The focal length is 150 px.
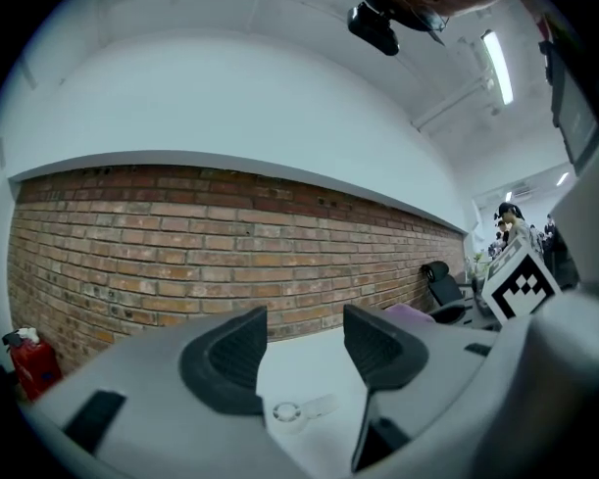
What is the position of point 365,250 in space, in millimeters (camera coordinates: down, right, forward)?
(62, 366, 778)

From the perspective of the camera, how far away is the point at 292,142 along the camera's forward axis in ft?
1.783

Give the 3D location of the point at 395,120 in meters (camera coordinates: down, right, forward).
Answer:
(-1.235, 0.990, 1.097)

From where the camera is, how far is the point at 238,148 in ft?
1.488

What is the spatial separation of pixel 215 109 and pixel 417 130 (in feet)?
7.720

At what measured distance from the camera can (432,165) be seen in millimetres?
1302

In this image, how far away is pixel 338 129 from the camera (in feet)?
2.222

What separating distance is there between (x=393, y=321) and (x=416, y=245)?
51.87 inches

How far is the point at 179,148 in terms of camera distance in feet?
1.228

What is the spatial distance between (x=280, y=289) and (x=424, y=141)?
2.517m

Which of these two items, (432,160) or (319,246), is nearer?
(319,246)

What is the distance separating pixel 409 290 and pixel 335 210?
0.818 metres

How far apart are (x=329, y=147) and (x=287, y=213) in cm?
37.6

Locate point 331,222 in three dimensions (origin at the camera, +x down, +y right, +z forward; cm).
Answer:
(-8.3, 16.1, 72.1)

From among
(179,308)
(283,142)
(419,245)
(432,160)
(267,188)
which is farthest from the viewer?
(432,160)

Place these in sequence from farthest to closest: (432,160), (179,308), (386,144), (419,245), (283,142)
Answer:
(432,160) > (419,245) > (386,144) > (283,142) > (179,308)

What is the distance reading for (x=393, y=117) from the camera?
1.105 meters

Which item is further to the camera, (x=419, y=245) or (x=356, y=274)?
(x=419, y=245)

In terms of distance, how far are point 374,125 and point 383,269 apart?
3.426 feet

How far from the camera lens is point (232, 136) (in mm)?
451

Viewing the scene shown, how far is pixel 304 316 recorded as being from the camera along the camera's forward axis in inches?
23.21

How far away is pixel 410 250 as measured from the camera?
96.4cm

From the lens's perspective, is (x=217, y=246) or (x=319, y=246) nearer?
(x=217, y=246)
